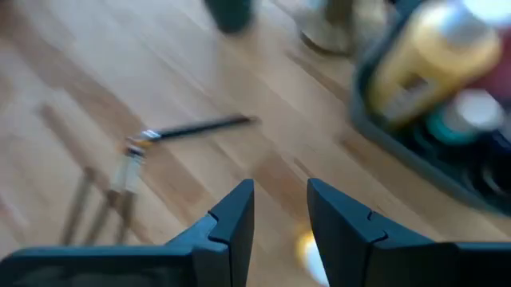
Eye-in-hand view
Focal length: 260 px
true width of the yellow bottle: 6 centimetres.
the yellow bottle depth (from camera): 15 centimetres.
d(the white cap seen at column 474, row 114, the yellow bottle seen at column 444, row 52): 6 centimetres.
